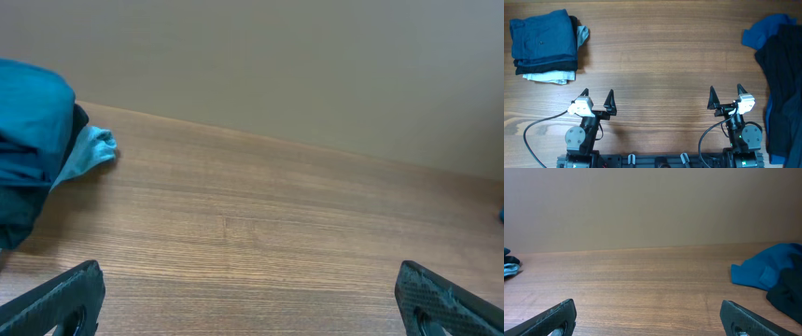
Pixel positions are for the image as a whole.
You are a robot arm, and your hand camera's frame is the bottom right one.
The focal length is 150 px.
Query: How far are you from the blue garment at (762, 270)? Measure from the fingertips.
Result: Approximately 42.6 cm.
